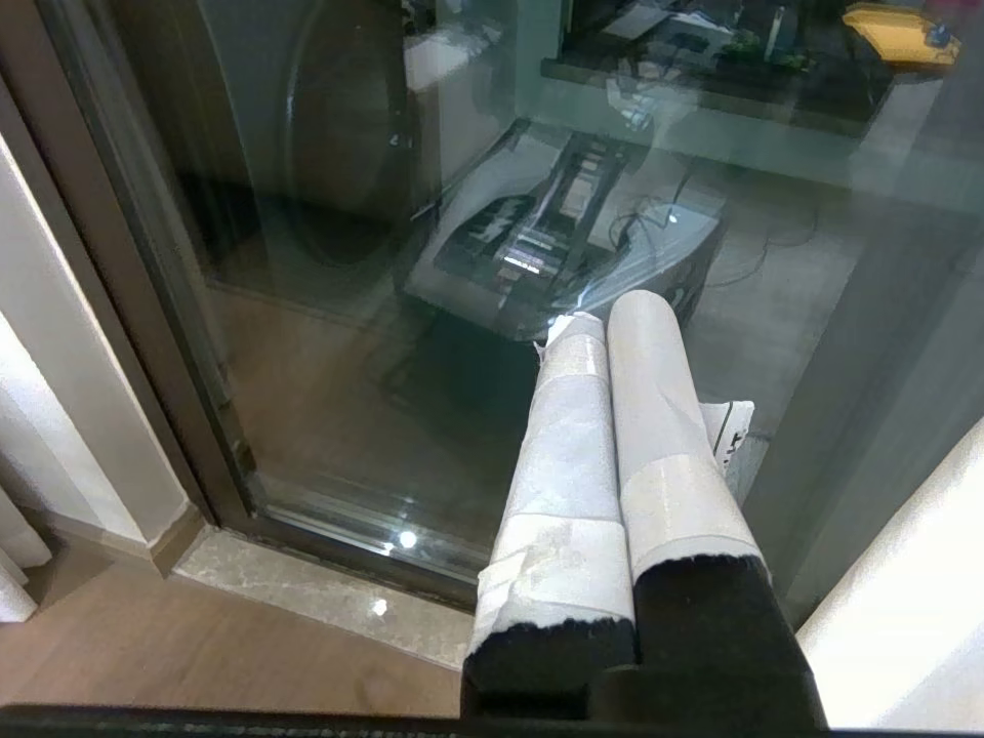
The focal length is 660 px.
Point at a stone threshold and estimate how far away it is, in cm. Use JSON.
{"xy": [302, 589], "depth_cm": 98.0}
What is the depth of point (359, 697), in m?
0.88
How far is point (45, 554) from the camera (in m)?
1.00
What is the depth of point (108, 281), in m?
0.73
